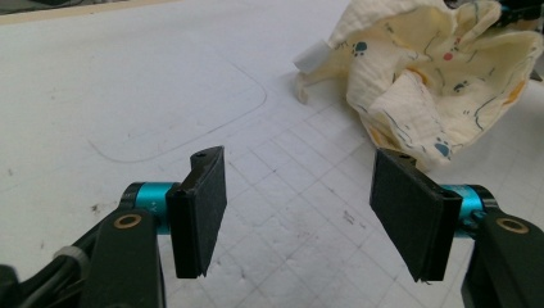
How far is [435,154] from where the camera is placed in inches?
7.53

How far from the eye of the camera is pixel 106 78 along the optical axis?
9.17 inches

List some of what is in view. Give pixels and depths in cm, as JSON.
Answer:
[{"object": "cloth", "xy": [424, 71], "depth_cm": 25.0}]

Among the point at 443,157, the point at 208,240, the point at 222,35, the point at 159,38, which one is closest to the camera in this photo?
the point at 208,240

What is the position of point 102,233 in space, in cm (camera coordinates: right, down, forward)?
(-3.8, 1.7, 6.1)

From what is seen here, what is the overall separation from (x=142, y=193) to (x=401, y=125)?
0.589ft

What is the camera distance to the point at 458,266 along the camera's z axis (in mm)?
164

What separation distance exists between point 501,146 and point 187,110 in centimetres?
28.2

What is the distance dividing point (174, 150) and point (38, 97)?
115mm

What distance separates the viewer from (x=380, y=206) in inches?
3.87

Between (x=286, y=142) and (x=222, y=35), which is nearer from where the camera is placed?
(x=286, y=142)

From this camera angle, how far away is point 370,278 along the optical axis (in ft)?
0.497

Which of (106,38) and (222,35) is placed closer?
(106,38)

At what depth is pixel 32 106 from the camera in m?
0.199

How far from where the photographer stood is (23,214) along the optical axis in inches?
5.73

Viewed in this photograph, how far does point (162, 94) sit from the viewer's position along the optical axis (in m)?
0.231

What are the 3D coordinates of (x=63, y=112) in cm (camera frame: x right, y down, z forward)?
(-15.1, -3.0, 20.0)

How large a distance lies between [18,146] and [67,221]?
7.0 cm
